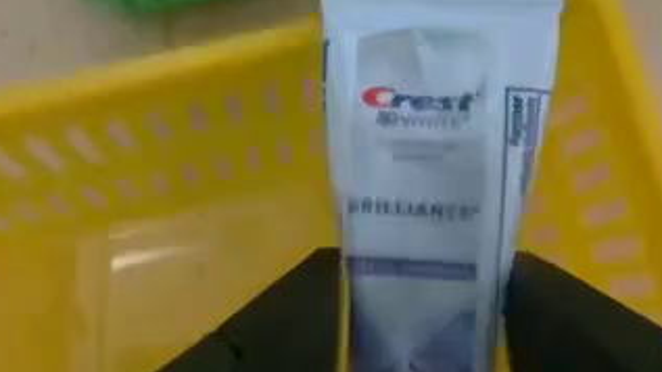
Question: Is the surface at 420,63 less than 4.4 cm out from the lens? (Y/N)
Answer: N.

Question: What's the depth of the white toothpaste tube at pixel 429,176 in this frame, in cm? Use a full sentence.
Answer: Measured from the camera, the white toothpaste tube at pixel 429,176 is 9.0 cm away.

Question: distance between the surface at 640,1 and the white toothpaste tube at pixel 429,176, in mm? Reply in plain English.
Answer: Straight-line distance, the surface at 640,1 to the white toothpaste tube at pixel 429,176: 120 mm.

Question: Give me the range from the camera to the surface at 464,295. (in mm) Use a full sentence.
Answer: In camera coordinates, the surface at 464,295 has a depth of 95 mm.

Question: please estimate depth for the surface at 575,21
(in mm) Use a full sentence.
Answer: In this image, the depth of the surface at 575,21 is roughly 118 mm.

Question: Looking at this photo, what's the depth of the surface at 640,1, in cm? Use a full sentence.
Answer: The distance between the lens and the surface at 640,1 is 17.5 cm.

